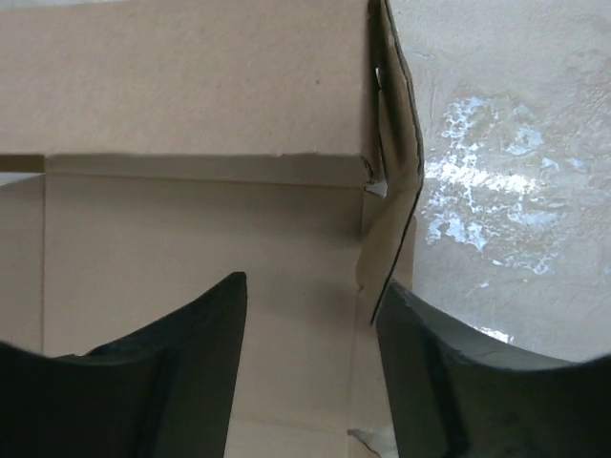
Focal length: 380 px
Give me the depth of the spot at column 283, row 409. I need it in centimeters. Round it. Roughly 21 centimeters.
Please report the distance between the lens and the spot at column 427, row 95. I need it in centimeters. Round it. Its depth is about 19 centimeters.
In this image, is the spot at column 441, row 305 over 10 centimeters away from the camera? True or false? true
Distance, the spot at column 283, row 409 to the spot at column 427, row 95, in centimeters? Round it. Close to 19 centimeters.
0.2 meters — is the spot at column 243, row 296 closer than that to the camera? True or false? true
